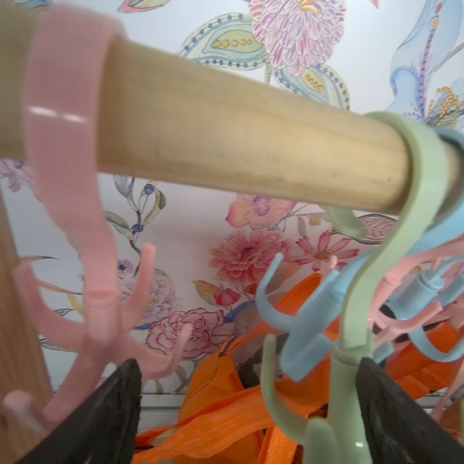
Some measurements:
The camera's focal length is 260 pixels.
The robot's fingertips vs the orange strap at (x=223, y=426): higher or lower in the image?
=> Higher
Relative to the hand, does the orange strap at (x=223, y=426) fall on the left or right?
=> Left
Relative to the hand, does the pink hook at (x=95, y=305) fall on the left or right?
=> Left
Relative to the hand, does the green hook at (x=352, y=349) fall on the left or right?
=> Right
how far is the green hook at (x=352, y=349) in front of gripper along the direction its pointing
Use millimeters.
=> 7 mm
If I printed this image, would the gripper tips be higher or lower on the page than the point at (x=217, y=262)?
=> Lower
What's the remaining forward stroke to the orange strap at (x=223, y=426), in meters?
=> 0.022 m
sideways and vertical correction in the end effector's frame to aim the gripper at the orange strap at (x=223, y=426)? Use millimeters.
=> Left by 15 mm / down by 73 mm
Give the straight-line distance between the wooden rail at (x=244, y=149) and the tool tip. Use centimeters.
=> 7.6 cm
